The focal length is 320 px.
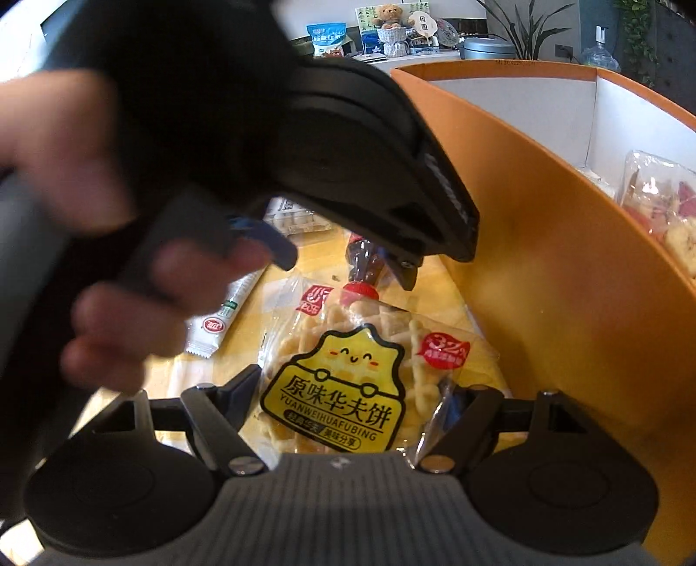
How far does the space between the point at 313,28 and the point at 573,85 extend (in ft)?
5.09

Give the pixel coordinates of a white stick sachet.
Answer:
(222, 321)

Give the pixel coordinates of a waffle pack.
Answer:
(343,383)

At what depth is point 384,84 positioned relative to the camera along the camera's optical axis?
7.1cm

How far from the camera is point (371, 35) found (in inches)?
48.63

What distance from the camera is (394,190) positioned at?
0.09 meters

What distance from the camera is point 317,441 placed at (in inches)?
4.19

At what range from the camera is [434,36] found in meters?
1.19

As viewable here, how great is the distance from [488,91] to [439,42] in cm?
154.7

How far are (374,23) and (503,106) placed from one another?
153.5cm

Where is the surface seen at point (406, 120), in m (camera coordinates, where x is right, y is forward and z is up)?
(0.017, 0.077, 0.046)

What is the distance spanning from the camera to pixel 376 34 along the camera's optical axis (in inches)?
48.56

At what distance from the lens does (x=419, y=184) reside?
86 millimetres

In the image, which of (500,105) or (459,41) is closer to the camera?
(500,105)

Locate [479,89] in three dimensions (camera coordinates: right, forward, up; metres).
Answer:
(0.098, 0.185, 0.147)

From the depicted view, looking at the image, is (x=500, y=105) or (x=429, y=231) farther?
(x=500, y=105)

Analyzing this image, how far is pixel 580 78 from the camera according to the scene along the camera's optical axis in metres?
0.17

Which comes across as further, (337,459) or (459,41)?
(459,41)

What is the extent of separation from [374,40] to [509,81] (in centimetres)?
153.2
